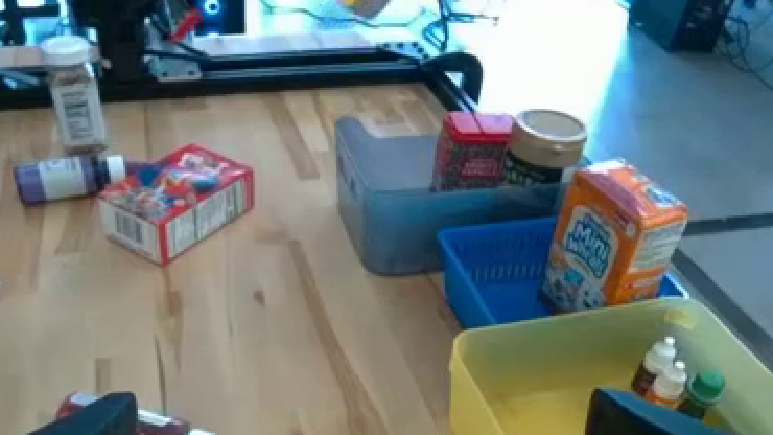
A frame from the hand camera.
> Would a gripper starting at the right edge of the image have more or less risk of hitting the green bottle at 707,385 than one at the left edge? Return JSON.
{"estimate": "more"}
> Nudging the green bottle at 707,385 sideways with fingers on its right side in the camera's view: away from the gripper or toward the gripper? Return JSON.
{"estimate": "toward the gripper"}
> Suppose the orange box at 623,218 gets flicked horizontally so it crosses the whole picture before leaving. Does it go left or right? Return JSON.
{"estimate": "left"}
